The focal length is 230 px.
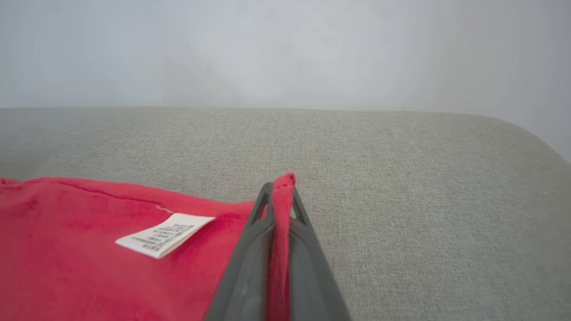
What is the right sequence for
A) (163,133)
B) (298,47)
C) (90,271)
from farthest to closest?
(298,47) → (163,133) → (90,271)

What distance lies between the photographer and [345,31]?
0.404 m

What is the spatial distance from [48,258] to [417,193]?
0.288m

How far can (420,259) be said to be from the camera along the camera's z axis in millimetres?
144

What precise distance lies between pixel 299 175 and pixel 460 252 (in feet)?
0.425

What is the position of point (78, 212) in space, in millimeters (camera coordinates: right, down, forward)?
(-166, 42, 178)

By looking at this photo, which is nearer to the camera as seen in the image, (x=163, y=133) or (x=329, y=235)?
(x=329, y=235)

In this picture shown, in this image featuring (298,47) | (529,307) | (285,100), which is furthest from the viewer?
(285,100)

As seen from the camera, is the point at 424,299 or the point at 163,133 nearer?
the point at 424,299

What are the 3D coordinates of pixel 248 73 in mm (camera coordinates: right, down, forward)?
(-71, -166, 461)

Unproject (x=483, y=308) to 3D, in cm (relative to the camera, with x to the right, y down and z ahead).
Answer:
(11.4, 8.5, 12.0)

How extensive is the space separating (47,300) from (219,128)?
20.9cm

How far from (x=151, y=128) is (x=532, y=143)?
460mm

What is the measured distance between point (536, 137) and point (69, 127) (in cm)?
60.2

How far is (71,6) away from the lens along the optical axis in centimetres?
41.7

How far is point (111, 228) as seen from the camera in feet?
0.555

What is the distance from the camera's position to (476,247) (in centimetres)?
15.0

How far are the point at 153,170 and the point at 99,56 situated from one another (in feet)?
1.347

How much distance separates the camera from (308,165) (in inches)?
8.58

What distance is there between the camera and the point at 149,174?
0.699 ft

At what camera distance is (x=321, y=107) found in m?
0.486

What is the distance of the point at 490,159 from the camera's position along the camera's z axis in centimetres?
22.9
